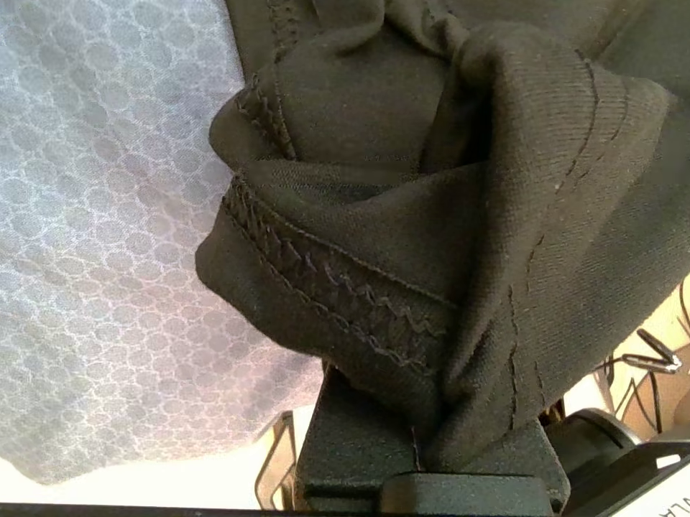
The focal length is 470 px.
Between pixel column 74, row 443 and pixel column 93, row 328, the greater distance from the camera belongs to pixel column 74, row 443.
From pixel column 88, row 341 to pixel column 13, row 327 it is 2.1 cm.
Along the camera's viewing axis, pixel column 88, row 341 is 14.9 cm out.
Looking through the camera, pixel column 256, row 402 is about 17.7 cm away.
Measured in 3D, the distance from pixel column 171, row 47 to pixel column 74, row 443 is 14.0 cm.
